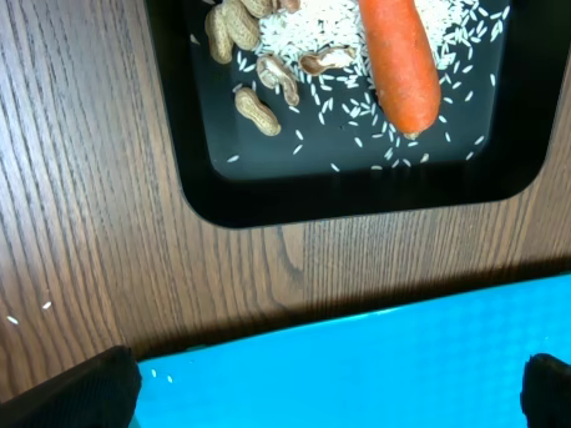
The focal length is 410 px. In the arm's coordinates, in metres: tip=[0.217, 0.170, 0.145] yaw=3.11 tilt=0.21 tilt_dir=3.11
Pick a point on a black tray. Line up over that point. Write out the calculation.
Black tray: at (276, 191)
Spot straight below the gripper: (274, 170)
Gap right in the picture ≈ -0.001 m
Gap up in the picture ≈ -0.011 m
Picture right, in the arm's axes = (cos(yaw), sin(yaw)) = (cos(3.11), sin(3.11)) = (-1.000, 0.032)
Picture up, in the arm's axes = (-sin(yaw), cos(yaw)) = (-0.032, -1.000)
Move = gap right * picture right + gap up * picture up = -0.001 * (-1.000, 0.032) + (-0.011) * (-0.032, -1.000) = (0.001, 0.011) m
New position = tip + move = (0.217, 0.170) + (0.001, 0.011) = (0.218, 0.181) m
Distance to move = sqrt(0.001^2 + 0.011^2) = 0.011 m
Lined up before the move (within 0.02 m)? 0.011 < 0.02, so yes
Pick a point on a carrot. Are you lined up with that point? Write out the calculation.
Carrot: at (400, 54)
Spot straight below the gripper: (274, 170)
Gap right in the picture ≈ 0.058 m
Gap up in the picture ≈ 0.062 m
Picture right, in the arm's axes = (cos(yaw), sin(yaw)) = (cos(3.11), sin(3.11)) = (-1.000, 0.032)
Picture up, in the arm's axes = (-sin(yaw), cos(yaw)) = (-0.032, -1.000)
Move = gap right * picture right + gap up * picture up = 0.058 * (-1.000, 0.032) + 0.062 * (-0.032, -1.000) = (-0.060, -0.060) m
New position = tip + move = (0.217, 0.170) + (-0.060, -0.060) = (0.157, 0.110) m
Distance to move = sqrt((-0.060)^2 + (-0.060)^2) = 0.085 m
Lined up (within 0.02 m)? 0.085 >= 0.02, so no
